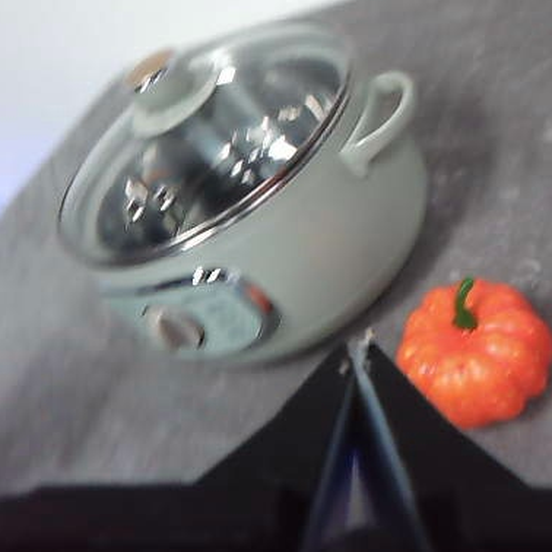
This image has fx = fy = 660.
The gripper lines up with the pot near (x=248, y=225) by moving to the left.
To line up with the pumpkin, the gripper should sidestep right.
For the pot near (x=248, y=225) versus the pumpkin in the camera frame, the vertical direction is up.
